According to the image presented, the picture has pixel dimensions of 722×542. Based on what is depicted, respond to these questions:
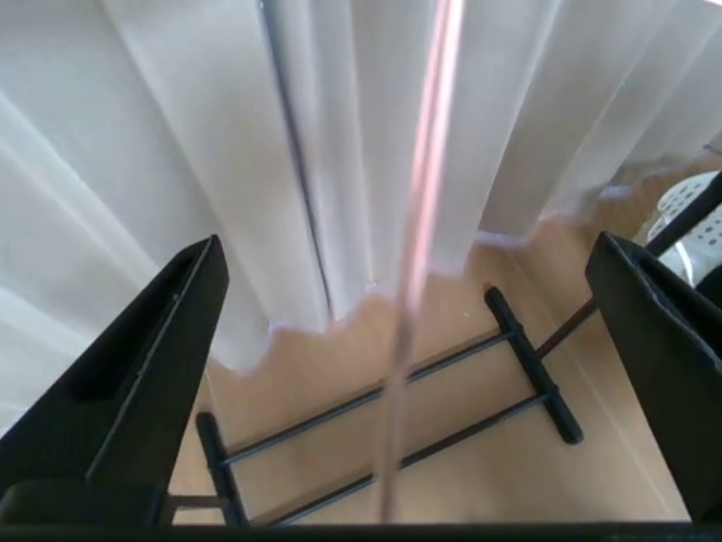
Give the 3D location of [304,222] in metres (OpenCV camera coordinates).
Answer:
(-0.084, -0.073, 0.732)

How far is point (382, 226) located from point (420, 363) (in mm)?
427

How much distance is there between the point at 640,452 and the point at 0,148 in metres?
1.251

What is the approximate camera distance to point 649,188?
135.6 centimetres

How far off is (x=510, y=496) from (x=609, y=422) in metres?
0.287

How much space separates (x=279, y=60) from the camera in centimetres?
49.5

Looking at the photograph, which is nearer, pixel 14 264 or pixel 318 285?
pixel 14 264

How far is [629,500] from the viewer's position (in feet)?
3.361

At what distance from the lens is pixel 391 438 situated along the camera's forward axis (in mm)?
1105

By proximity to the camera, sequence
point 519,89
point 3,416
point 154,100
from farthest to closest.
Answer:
point 3,416
point 519,89
point 154,100

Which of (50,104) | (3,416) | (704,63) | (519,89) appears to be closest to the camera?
(50,104)

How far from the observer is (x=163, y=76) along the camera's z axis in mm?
528

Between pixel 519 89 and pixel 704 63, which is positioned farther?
pixel 704 63

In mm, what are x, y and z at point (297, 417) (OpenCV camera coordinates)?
(-148, 337, 1139)

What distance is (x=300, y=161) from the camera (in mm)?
631

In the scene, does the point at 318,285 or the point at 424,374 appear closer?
the point at 318,285

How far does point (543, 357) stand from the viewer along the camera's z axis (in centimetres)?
109.8

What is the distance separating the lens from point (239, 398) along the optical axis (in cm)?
116.8

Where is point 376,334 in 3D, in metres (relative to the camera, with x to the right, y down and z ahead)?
(0.038, 0.157, 1.223)

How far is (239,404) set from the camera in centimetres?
116.0

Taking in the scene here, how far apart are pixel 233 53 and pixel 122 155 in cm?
18.2

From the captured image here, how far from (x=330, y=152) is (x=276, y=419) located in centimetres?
71.9

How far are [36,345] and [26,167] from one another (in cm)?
49.3
